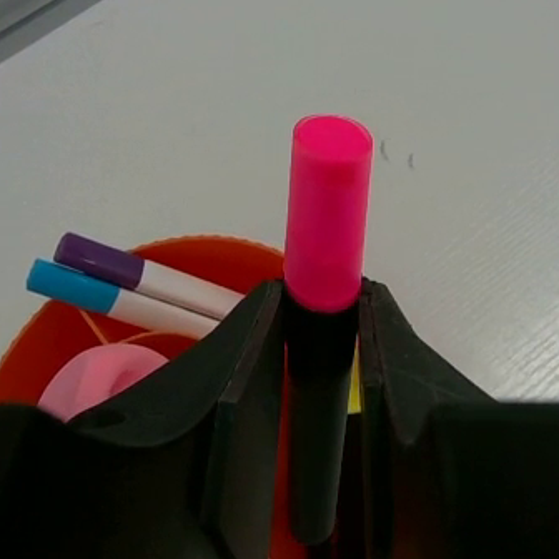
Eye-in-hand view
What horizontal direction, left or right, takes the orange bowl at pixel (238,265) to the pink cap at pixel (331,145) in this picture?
right
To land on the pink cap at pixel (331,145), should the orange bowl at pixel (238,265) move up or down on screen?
up
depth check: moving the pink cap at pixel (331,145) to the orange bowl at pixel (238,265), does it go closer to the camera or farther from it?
farther
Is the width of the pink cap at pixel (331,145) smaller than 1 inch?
Yes.
